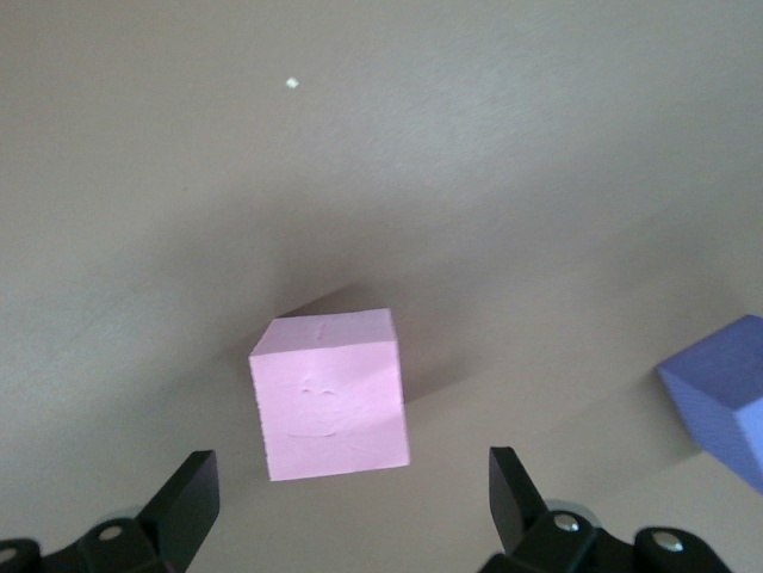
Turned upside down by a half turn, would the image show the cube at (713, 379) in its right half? no
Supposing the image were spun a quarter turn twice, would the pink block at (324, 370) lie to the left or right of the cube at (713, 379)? right
